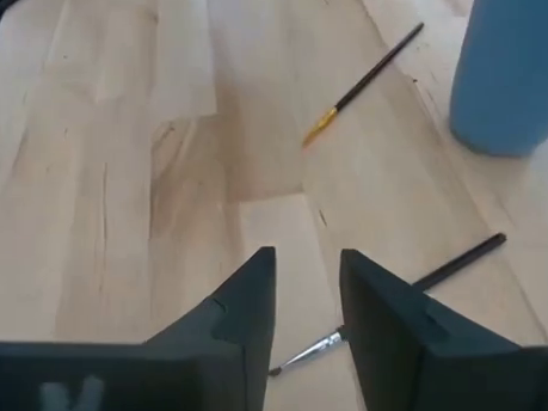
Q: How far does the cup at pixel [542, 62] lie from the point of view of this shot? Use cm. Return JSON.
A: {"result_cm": 17.5}
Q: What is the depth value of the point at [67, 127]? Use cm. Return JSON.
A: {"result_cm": 27.3}
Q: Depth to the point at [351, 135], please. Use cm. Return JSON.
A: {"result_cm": 25.3}
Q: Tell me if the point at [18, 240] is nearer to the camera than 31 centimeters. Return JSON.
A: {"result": true}
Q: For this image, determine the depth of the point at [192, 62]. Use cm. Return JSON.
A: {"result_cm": 30.8}
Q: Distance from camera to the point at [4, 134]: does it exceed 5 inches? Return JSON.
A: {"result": true}
